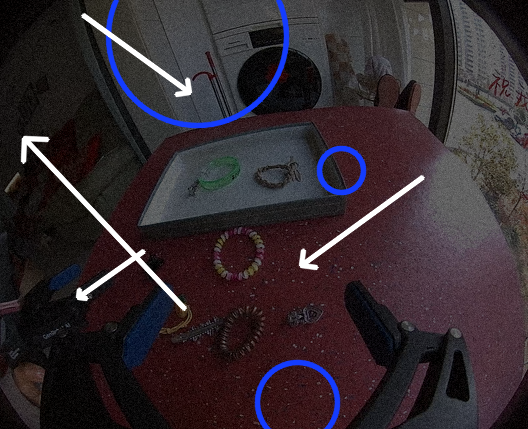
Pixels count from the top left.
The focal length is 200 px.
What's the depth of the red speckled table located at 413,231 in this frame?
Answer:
Somewhere near 19.7 centimetres.
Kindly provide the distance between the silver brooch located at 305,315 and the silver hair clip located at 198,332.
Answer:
Looks like 10.8 centimetres.
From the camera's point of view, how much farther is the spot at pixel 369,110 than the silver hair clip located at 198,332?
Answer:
The gap is 23.2 centimetres.
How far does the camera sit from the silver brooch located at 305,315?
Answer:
Close to 17.3 centimetres.
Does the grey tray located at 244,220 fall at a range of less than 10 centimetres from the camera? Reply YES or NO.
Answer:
NO
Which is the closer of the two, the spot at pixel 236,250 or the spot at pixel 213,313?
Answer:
The spot at pixel 213,313 is nearer.
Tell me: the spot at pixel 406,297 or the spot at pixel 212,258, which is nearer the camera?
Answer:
It looks like the spot at pixel 406,297 is nearer.
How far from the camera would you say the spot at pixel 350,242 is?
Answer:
Roughly 21.3 centimetres from the viewpoint.
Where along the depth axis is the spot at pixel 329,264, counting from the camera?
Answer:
20.4 centimetres from the camera.
